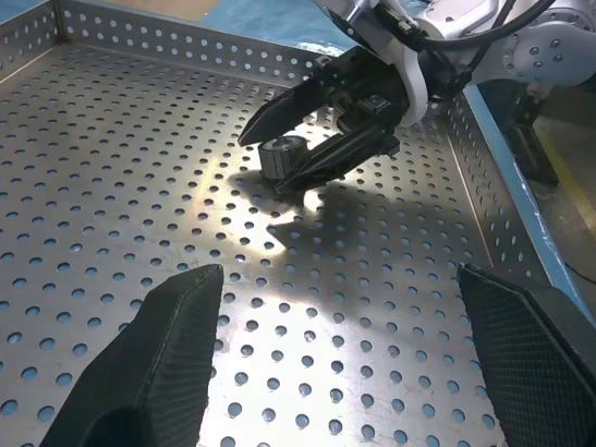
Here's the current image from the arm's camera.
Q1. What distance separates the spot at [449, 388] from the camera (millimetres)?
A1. 205 millimetres

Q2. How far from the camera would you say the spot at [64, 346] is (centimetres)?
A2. 18.9 centimetres

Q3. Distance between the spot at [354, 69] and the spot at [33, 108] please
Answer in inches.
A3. 9.7 inches

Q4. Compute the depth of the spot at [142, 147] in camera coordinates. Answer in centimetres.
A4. 31.7 centimetres

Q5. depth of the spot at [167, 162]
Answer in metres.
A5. 0.307 metres

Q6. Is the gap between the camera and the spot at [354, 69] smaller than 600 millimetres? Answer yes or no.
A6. yes

